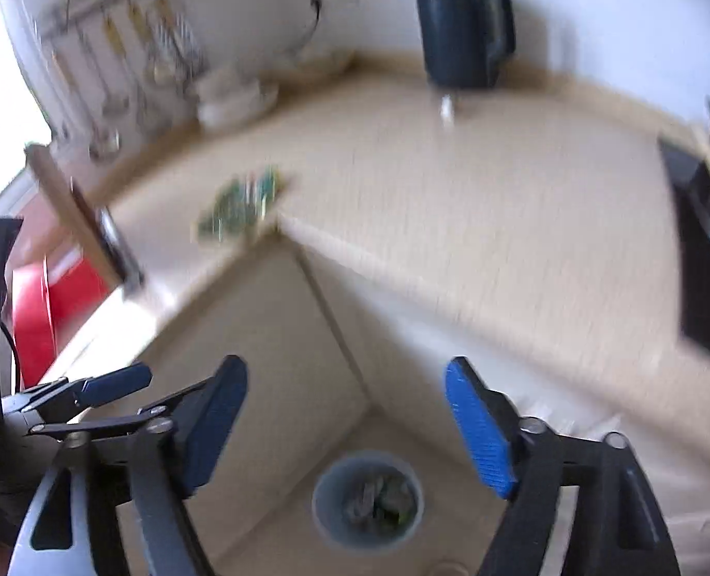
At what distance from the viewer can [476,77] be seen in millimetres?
453

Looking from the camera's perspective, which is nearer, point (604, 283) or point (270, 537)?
point (604, 283)

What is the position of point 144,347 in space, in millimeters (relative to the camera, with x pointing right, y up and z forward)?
(-217, -63, 272)

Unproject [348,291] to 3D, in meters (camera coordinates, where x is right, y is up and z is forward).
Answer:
(-0.008, -0.005, 0.380)

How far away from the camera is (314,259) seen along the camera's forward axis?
363 millimetres

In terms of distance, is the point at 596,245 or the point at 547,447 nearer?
the point at 547,447

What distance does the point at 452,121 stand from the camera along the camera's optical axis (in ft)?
1.398

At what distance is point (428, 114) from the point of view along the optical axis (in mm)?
454

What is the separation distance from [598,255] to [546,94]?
0.467m

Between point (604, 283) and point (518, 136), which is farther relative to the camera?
point (518, 136)

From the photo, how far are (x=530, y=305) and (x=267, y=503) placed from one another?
0.837m

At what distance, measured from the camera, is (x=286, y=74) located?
24.82 inches

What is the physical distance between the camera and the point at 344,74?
0.690m

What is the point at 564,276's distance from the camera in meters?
0.227

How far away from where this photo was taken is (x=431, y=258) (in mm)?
264

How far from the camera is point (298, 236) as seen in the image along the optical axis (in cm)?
33.5

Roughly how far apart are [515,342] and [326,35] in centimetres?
91.5

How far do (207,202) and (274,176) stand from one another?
0.106 metres

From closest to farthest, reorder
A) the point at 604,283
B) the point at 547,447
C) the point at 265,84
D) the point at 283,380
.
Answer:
the point at 547,447
the point at 604,283
the point at 283,380
the point at 265,84

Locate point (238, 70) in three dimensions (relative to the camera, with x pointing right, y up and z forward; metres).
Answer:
(-0.248, 0.472, 0.537)

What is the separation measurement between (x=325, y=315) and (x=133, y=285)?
0.288m

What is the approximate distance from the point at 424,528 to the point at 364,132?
926 millimetres

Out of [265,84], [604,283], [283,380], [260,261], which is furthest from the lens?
[265,84]
